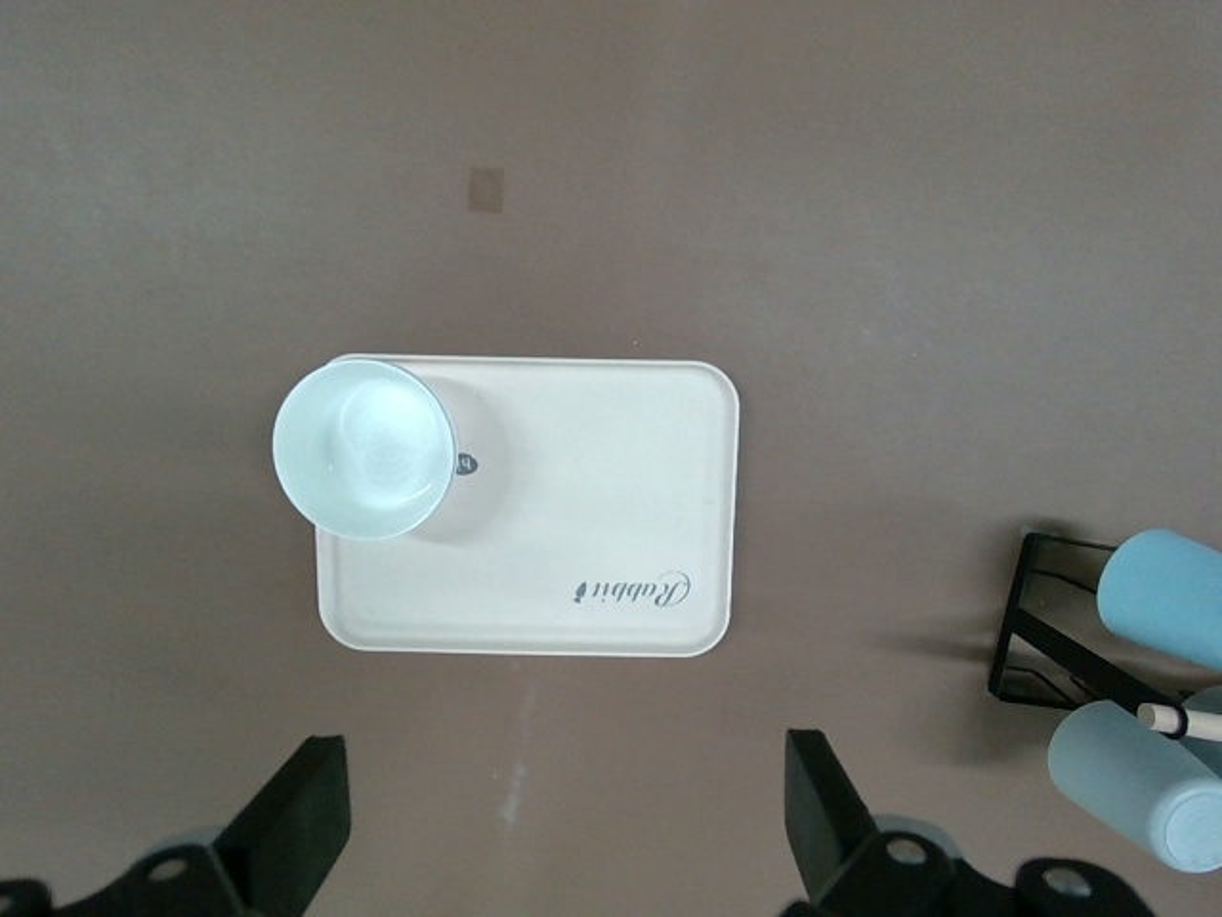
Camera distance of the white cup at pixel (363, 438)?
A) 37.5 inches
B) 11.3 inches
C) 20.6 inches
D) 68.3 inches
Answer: C)
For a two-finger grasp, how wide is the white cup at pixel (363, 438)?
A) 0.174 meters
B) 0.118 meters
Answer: B)
